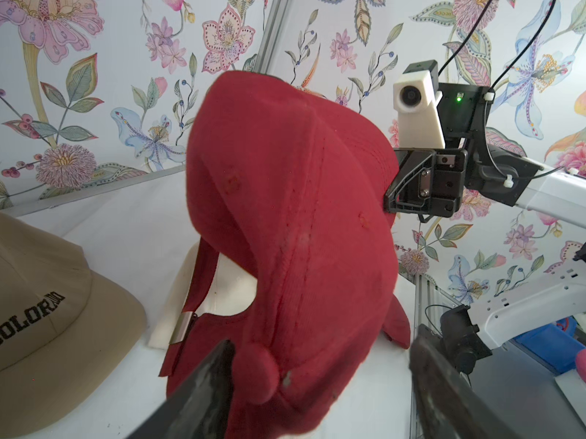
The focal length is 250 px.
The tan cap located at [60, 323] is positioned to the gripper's left.
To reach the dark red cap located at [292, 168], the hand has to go left.
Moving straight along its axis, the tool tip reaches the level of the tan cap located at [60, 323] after 14.0 cm.
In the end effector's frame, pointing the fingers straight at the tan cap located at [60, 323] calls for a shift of 30.8 cm left and 14.9 cm down.
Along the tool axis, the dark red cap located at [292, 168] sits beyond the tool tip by 2.4 cm.
